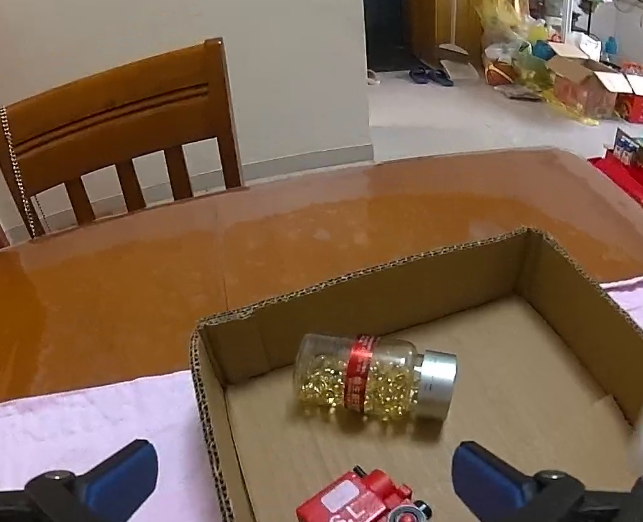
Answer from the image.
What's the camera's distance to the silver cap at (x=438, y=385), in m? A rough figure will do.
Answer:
0.25 m
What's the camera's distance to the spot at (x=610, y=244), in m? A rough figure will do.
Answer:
0.42 m
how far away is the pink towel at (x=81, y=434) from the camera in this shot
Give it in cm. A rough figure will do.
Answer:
29 cm
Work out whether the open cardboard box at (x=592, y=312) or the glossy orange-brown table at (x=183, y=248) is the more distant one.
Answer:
The glossy orange-brown table
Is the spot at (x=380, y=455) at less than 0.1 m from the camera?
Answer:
No
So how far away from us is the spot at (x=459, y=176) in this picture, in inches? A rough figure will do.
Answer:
21 in
